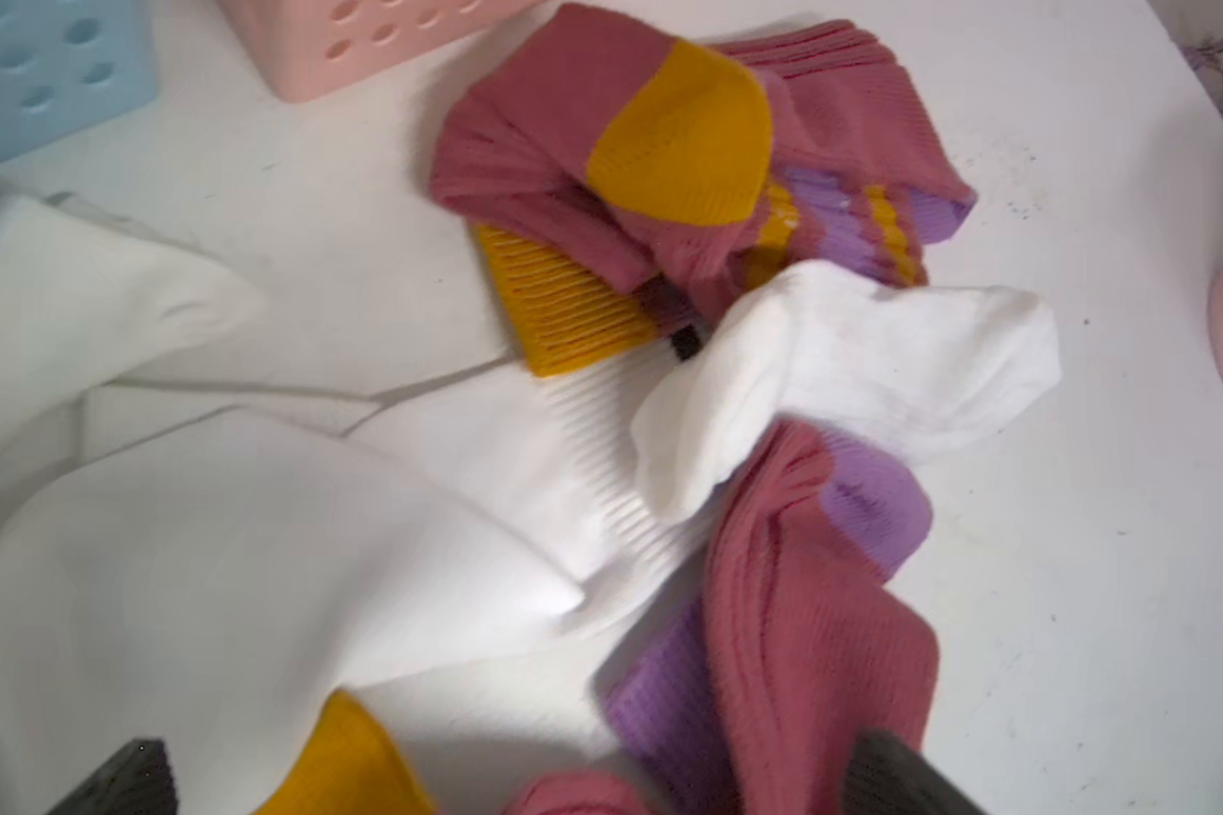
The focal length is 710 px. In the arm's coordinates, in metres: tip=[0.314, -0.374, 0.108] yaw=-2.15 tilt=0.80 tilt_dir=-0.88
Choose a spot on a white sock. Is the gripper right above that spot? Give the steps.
White sock: pixel (916, 369)
Going straight down, the gripper lands at: (405, 687)
Gap right in the picture ≈ 0.142 m
Gap up in the picture ≈ 0.081 m
Picture right, in the arm's axes = (cos(yaw), sin(yaw)) = (cos(-2.15), sin(-2.15)) = (-0.547, -0.837)
Picture up, in the arm's axes = (-sin(yaw), cos(yaw)) = (0.837, -0.547)
Move = gap right · picture right + gap up · picture up = 0.142 · (-0.547, -0.837) + 0.081 · (0.837, -0.547) = (-0.010, -0.163) m
Target = tip + move = (0.314, -0.374) + (-0.010, -0.163) = (0.304, -0.537) m
Length of the move = √((-0.010)² + (-0.163)²) = 0.163 m
Lined up (within 0.02 m)? 0.163 ≥ 0.02, so no
